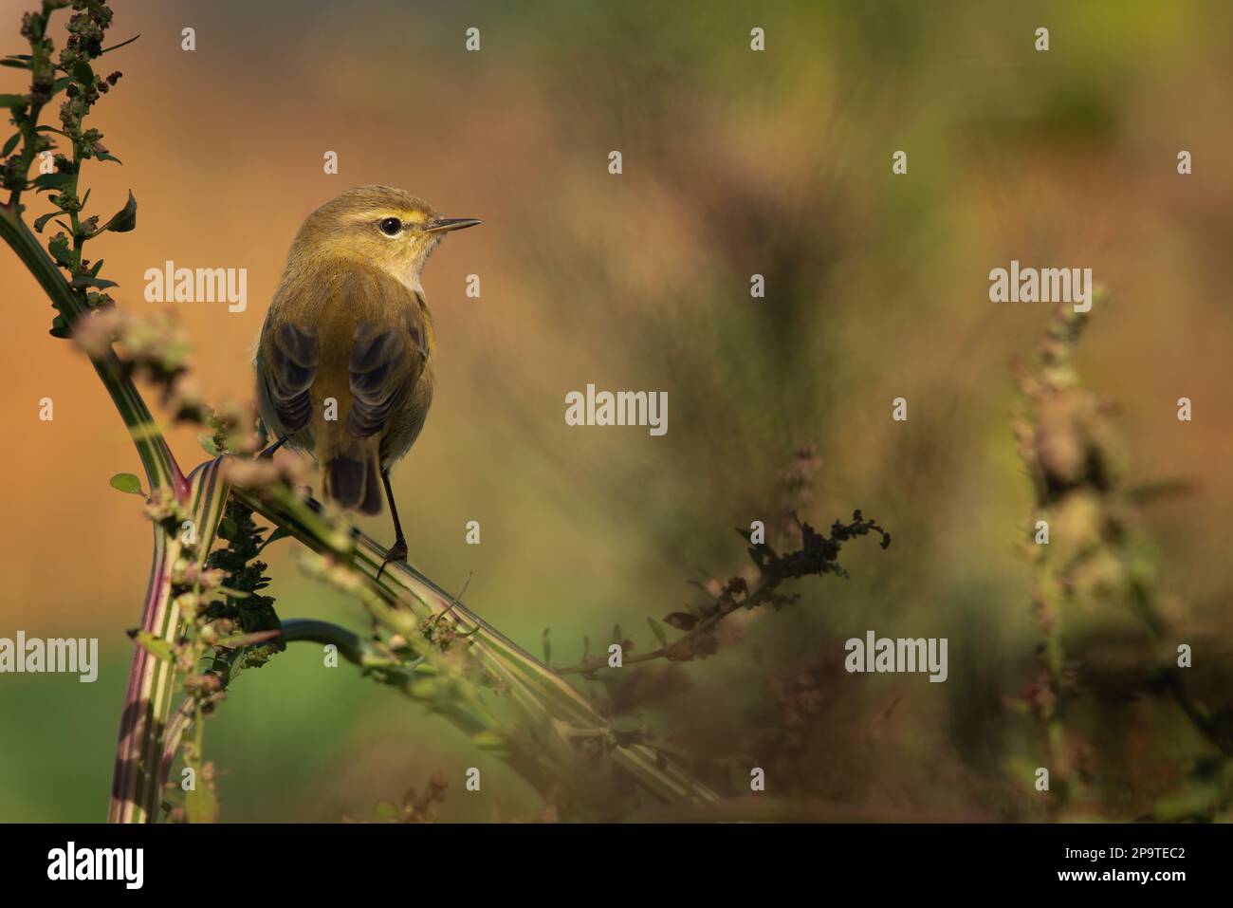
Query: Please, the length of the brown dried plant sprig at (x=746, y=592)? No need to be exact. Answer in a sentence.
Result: It's about 10 centimeters long.
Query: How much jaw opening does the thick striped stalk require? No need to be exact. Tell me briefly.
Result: About 1 centimeter.
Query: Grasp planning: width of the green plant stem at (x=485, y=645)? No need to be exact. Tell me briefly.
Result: Something like 1 centimeter.
